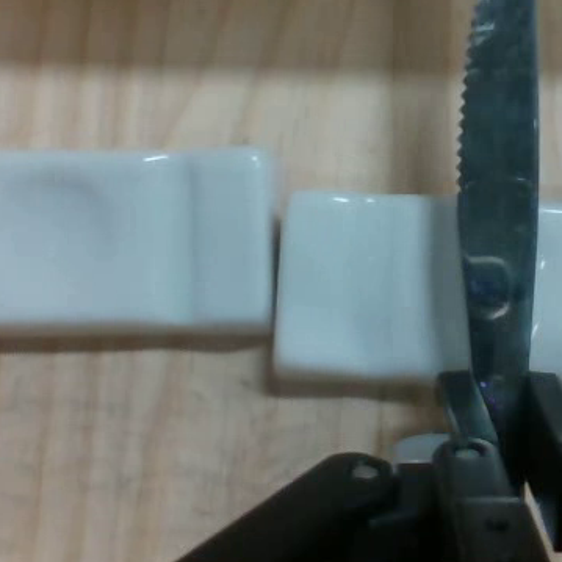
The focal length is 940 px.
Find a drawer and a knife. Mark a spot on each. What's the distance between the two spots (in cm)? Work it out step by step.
Drawer: at (310, 21), depth ≈ 26.7 cm
Knife: at (500, 179), depth ≈ 18.4 cm
Gap across the image ≈ 6.5 cm
Depth gap = 26.7 − 18.4 = 8.3 cm
Straight-line distance = √(gap across the image² + depth gap²) = √(6.5² + 8.3²) = 10.5 cm
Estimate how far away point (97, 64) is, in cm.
26.6
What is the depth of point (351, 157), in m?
0.257
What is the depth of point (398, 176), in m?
0.255
